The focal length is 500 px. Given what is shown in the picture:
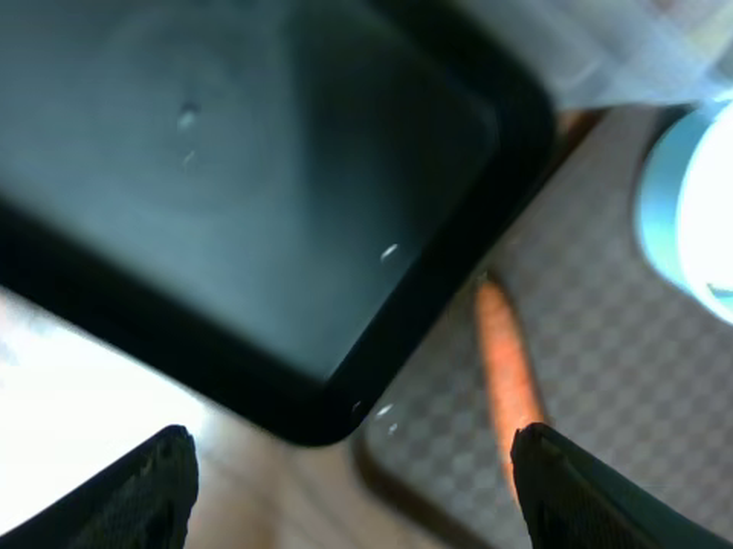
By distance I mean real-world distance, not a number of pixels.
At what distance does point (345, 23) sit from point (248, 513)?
249mm

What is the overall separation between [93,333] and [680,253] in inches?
10.20

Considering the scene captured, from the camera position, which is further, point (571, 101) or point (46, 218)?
point (571, 101)

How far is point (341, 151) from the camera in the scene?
0.229 meters

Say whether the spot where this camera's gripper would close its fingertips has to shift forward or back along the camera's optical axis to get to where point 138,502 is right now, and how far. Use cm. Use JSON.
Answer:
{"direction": "back", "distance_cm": 2.5}

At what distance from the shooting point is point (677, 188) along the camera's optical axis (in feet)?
0.746

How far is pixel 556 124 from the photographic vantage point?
0.670ft

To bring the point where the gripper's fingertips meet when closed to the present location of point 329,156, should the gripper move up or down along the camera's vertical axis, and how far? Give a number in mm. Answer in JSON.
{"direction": "up", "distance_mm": 88}

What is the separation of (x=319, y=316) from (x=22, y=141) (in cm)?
15.0

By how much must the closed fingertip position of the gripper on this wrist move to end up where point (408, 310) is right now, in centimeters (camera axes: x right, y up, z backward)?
(2.4, 1.7, -14.4)

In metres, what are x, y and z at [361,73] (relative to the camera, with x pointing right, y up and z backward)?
(-0.003, 0.090, -0.223)

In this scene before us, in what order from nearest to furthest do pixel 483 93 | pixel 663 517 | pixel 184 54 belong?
pixel 663 517 → pixel 184 54 → pixel 483 93

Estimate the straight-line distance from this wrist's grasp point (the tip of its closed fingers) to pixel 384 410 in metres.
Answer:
0.172

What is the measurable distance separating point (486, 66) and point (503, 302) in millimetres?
110

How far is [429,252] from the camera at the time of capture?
245 millimetres

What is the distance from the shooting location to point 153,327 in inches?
8.85

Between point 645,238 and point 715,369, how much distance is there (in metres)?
0.104

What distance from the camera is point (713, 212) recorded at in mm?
261

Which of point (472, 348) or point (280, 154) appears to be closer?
point (280, 154)

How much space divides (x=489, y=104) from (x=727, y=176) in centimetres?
13.5

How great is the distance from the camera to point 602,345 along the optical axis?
0.279m

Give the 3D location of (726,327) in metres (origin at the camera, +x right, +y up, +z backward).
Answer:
(0.210, -0.031, -0.293)

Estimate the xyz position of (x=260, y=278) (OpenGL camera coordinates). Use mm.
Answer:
(-50, -2, -234)

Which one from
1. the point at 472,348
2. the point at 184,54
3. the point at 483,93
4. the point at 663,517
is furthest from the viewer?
the point at 472,348

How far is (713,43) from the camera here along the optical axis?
0.192 m

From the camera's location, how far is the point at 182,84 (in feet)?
0.689
